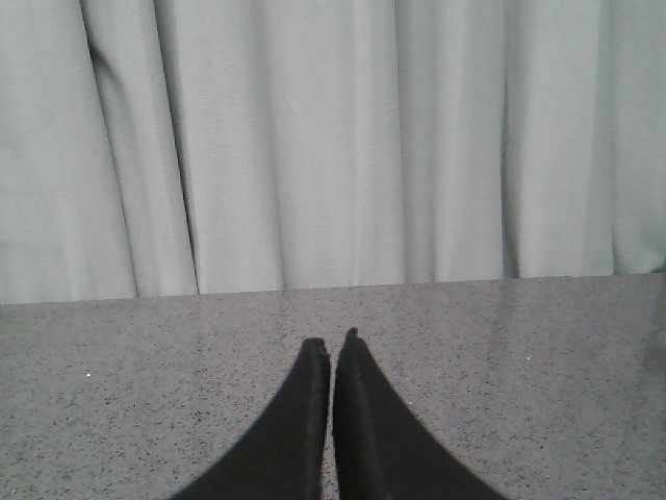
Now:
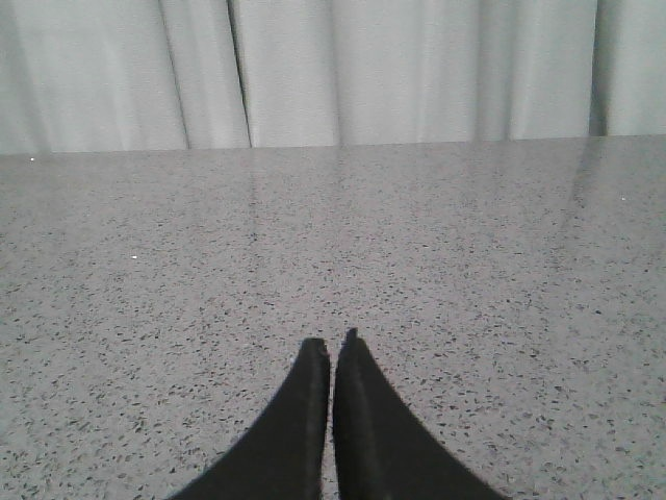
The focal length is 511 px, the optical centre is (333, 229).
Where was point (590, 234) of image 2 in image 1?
[499, 402]
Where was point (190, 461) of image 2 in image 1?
out of view
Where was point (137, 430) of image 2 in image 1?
out of view
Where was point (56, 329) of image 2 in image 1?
out of view
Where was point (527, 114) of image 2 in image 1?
[449, 260]
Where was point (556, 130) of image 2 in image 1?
[475, 273]
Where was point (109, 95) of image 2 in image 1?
[61, 250]
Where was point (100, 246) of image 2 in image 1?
[47, 433]
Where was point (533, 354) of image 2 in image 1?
out of view
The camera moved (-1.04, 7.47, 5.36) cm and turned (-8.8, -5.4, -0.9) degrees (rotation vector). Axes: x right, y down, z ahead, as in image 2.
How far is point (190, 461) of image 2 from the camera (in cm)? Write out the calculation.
In image 1: out of view, so can't triangulate
Depth by eye ≈ 19.8 cm
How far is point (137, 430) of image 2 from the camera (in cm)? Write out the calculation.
In image 1: out of view, so can't triangulate
Depth by eye ≈ 21.3 cm
